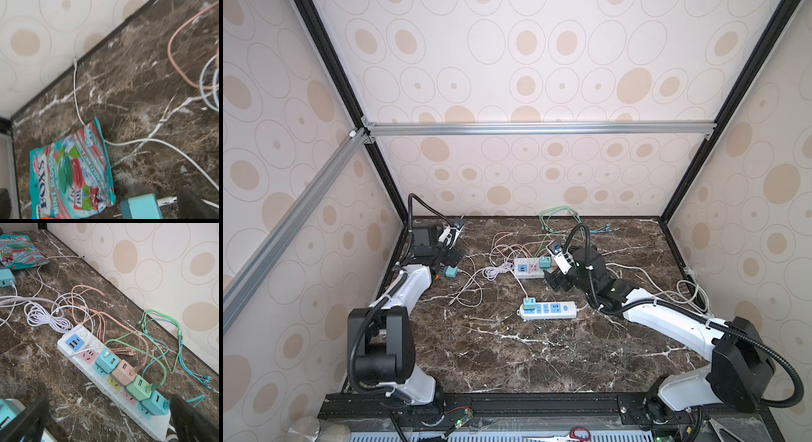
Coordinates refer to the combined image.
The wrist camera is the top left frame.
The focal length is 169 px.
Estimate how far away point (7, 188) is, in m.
0.403
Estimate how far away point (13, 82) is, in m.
0.404
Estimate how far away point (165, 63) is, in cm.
28.5
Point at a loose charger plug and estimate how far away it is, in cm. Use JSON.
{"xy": [142, 216], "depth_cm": 20.2}
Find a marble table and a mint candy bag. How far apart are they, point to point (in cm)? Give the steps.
Marble table: at (155, 86), depth ≈ 27.9 cm
Mint candy bag: at (72, 172), depth ≈ 26.3 cm
Offset across the image ≈ 18.6 cm
Depth offset = 27.9 - 26.3 = 1.6 cm
Distance = √(offset across the image² + depth offset²) = √(18.6² + 1.6²) = 18.7 cm
